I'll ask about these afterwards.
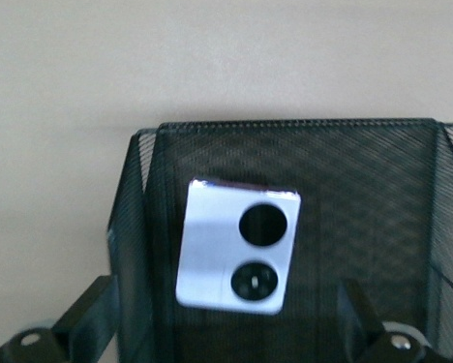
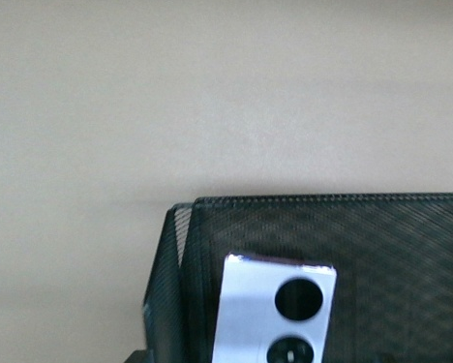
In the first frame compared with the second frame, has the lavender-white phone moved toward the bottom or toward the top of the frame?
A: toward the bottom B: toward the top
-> B
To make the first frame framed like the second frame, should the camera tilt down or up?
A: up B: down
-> A
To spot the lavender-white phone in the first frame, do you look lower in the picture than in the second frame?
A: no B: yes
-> A
